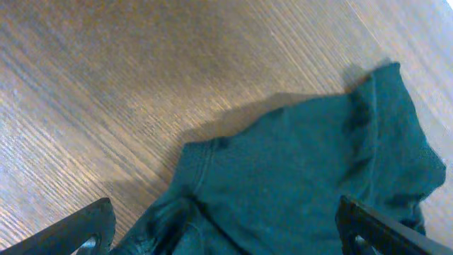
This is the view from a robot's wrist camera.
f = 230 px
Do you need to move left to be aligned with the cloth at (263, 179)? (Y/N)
N
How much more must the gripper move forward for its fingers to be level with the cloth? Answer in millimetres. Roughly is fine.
78
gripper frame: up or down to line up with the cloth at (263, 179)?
down
